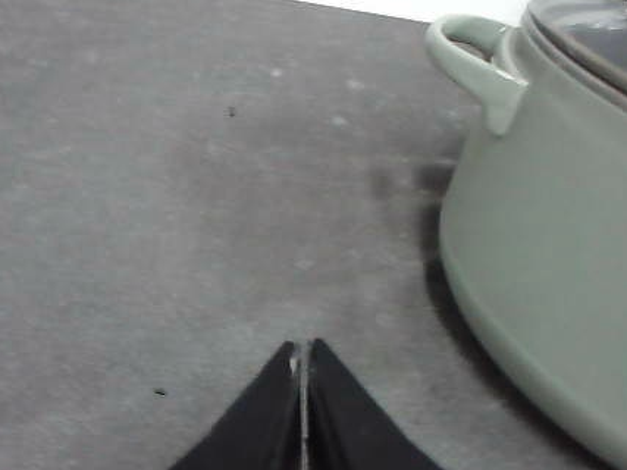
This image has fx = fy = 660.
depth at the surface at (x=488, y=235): 27 cm
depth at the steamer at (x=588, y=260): 23 cm
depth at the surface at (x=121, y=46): 52 cm
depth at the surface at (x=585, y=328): 23 cm
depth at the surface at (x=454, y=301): 34 cm
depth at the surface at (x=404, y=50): 63 cm
